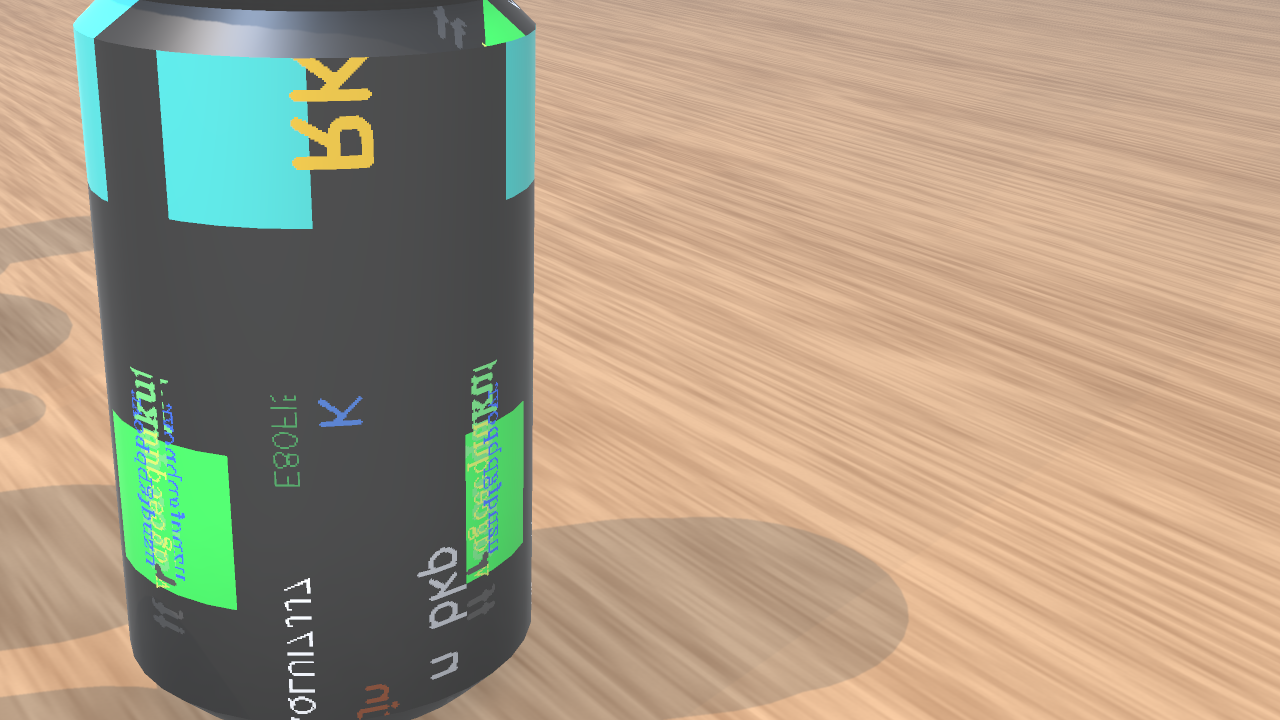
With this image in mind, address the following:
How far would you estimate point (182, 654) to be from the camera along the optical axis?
22.4cm

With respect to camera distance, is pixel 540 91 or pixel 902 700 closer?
pixel 902 700

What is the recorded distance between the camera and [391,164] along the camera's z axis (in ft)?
0.651

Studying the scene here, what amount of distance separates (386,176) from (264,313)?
2.4cm

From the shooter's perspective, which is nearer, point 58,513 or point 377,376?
point 377,376

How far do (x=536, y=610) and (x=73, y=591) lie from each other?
0.080 m

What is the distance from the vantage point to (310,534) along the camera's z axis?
21.2cm

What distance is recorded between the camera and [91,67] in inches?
7.96

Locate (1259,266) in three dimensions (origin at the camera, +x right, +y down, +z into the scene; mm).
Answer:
(190, -29, 481)

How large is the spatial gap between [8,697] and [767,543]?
0.437ft

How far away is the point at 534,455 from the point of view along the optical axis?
0.329 m

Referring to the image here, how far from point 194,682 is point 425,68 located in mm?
95

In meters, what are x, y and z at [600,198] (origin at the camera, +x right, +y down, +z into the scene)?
(-0.014, -0.055, 0.535)

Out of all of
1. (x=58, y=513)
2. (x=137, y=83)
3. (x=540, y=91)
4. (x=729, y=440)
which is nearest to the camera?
(x=137, y=83)

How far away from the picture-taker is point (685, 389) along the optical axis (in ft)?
1.206

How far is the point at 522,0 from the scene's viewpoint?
1.019 meters

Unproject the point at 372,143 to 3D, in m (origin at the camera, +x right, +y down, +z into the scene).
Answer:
(-0.034, -0.027, 0.197)

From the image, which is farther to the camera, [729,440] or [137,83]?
[729,440]

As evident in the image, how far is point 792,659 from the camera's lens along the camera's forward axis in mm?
254

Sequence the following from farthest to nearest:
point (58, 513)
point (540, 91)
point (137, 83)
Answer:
point (540, 91) → point (58, 513) → point (137, 83)

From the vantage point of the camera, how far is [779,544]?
0.293 metres

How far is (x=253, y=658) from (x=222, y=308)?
52 millimetres

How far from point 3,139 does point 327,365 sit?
0.444 meters
